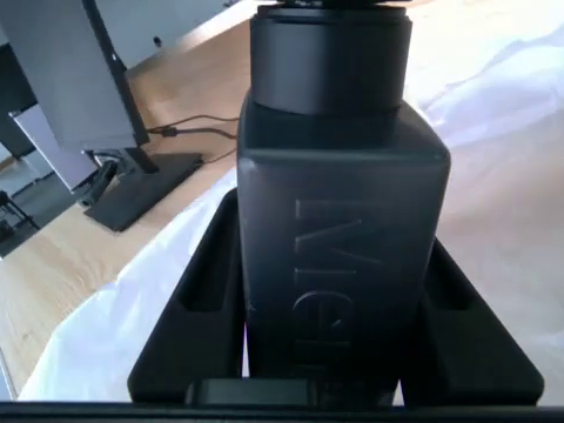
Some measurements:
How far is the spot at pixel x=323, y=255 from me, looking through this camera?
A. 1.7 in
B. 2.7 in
B
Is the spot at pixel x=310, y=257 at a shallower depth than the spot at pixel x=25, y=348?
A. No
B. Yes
B
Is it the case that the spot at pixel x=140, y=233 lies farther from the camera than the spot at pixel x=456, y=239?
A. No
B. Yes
B
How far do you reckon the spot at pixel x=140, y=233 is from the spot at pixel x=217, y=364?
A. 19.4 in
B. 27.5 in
A
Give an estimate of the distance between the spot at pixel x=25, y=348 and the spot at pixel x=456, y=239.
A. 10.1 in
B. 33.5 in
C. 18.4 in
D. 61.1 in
C
